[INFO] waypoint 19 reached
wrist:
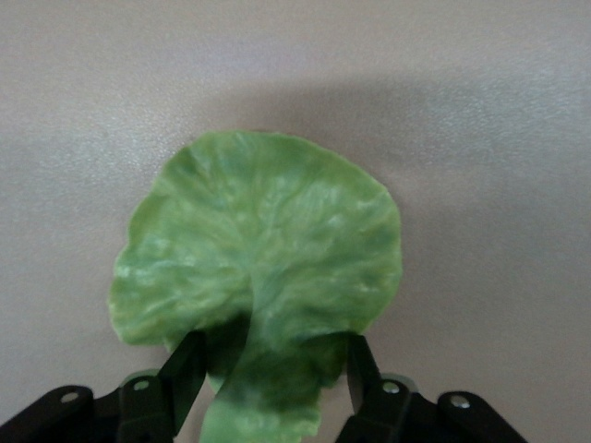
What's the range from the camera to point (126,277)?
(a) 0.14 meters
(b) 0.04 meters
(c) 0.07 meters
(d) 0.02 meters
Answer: a
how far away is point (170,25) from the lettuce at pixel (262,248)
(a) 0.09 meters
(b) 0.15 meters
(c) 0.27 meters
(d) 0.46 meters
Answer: a
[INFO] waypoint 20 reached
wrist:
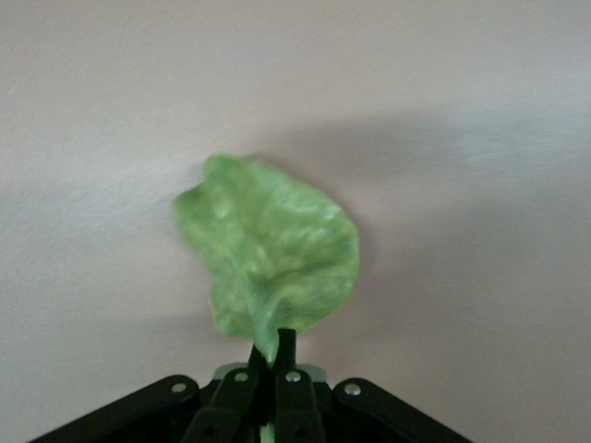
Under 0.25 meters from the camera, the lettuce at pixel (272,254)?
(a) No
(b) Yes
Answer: b
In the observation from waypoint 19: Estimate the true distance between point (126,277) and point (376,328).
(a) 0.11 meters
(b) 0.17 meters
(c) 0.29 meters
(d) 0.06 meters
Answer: a
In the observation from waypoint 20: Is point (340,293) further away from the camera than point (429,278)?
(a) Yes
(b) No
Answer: b
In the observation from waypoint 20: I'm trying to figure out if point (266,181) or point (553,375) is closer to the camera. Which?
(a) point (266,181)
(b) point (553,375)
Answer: a
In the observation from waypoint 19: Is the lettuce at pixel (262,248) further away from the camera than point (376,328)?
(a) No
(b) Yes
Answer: a
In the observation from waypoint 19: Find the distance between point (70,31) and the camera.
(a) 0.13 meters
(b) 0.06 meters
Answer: a
